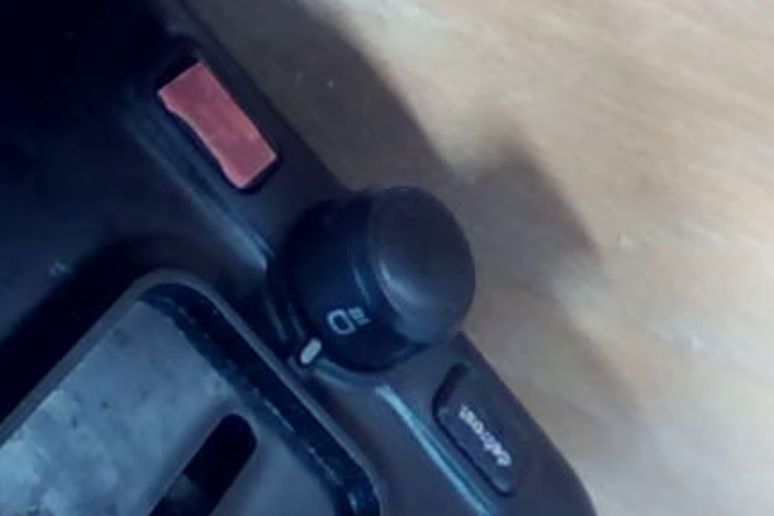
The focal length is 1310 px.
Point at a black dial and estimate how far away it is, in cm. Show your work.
Location: (370, 271)
Edge pixels: (340, 201), (415, 350)
Apparent span = √((415 - 340)² + (350 - 201)²) = 167 px
Real span ≈ 3.2 cm
Distance from the camera = focal length × real span / apparent span = 1310 × 3.2 / 167 = 25.1 cm
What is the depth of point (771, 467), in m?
0.321
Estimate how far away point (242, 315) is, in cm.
23.7
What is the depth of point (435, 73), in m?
0.289
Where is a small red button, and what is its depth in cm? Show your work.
Location: (198, 98)
Edge pixels: (177, 75), (262, 176)
Apparent span = √((262 - 177)² + (176 - 75)²) = 132 px
Real span ≈ 2.4 cm
Distance from the camera = focal length × real span / apparent span = 1310 × 2.4 / 132 = 23.8 cm
